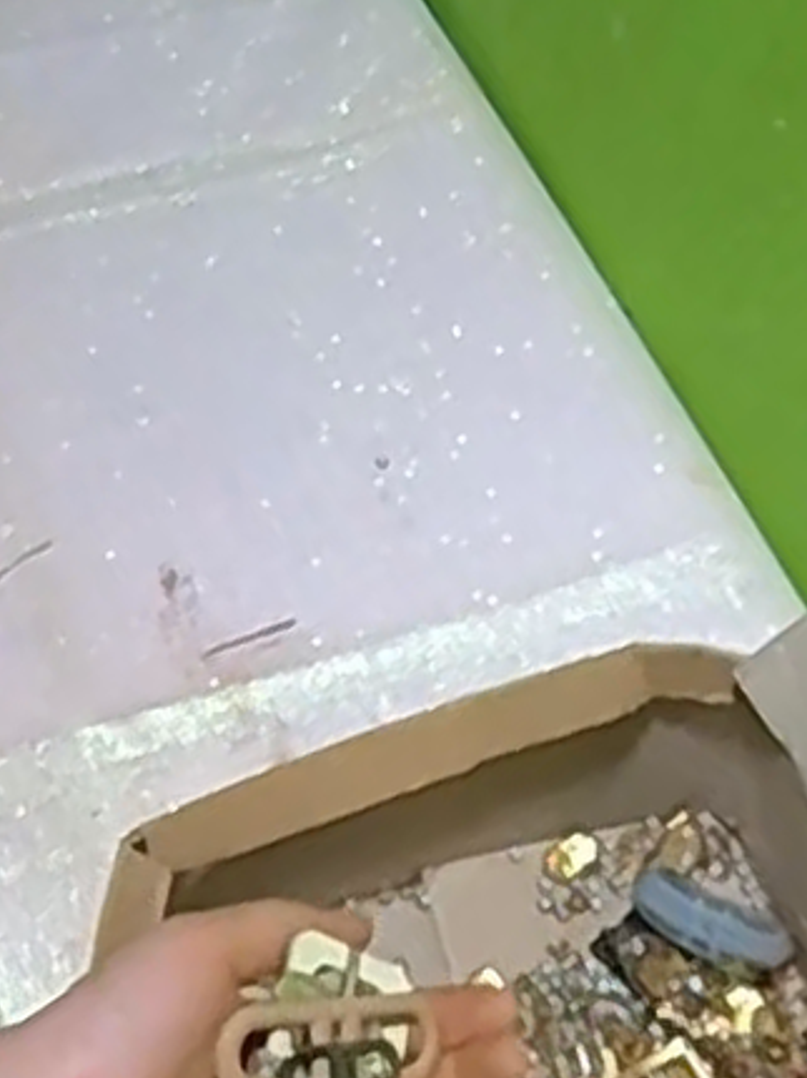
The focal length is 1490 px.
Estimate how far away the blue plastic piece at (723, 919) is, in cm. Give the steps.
Edge pixels: (632, 891), (793, 958)
Real size: about 5.6 cm
Size in the image = sqrt((793 - 632)^2 + (958 - 891)^2) = 174 px
Distance from the camera = focal length * real size / size in the image = 1490 * 5.6 / 174 = 48.0 cm
